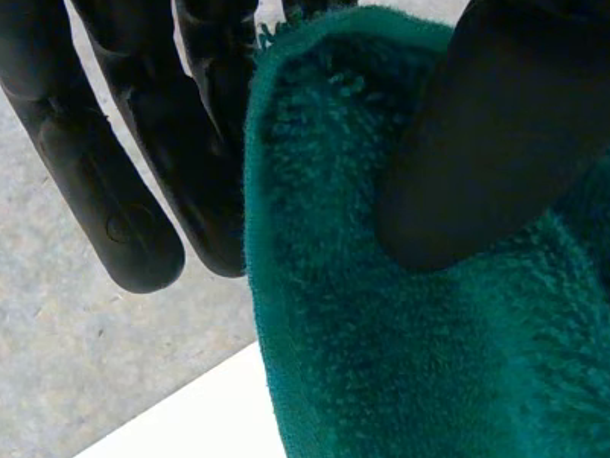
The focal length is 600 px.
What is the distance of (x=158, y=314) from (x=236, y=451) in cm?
20.1

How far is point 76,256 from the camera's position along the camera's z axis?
0.611 meters

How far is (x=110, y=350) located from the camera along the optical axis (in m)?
0.624

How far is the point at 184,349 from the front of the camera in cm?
65.0

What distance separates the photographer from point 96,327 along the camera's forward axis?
0.619 m

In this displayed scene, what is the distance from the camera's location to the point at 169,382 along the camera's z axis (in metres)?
0.645

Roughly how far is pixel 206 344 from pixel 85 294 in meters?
0.139

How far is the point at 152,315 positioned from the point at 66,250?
11.1 centimetres

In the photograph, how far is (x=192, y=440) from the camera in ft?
1.770

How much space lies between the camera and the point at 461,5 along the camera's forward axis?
0.746m

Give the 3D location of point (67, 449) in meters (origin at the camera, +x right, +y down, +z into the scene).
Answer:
(-0.252, 0.234, 0.612)

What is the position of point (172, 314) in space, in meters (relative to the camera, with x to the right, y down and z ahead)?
(-0.144, 0.093, 0.645)

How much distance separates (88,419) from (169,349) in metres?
0.112

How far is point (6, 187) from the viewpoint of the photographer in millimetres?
587

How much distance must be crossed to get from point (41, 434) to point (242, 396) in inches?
8.87

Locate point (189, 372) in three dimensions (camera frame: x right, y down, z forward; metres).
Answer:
(-0.128, 0.159, 0.652)

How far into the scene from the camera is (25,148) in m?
0.592
